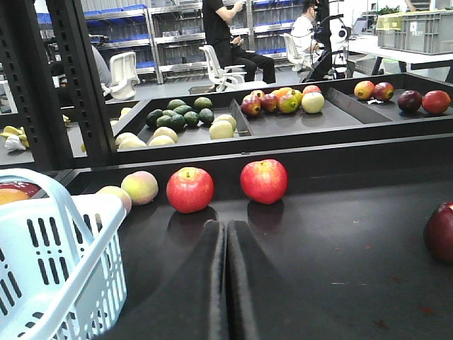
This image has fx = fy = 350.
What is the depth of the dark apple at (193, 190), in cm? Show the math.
Physical size ≈ 9.6 cm
Edges: (166, 190), (214, 190)
Apparent size = 214 - 166 = 48 px
Distance = focal length × physical size / apparent size = 350 × 9.6 / 48 = 70.0 cm
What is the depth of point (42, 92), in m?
0.824
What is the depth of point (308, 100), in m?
1.306
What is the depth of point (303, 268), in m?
0.522
